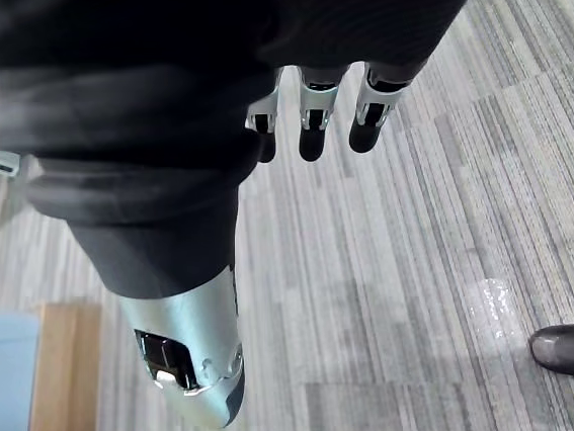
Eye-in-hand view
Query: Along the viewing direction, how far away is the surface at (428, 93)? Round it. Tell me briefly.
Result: 26 in, roughly.
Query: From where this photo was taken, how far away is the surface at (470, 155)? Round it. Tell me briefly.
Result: The surface at (470, 155) sits about 23 in away.
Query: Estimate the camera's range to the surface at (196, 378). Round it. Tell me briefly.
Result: Its depth is about 3 in.
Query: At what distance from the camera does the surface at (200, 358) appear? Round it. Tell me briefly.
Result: Somewhere near 3 in.
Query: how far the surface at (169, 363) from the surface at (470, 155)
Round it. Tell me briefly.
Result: Somewhere around 26 in.
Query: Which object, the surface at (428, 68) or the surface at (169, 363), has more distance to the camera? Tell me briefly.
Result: The surface at (428, 68) is the farther one.
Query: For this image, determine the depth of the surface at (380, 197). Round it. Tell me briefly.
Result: 26 in or so.
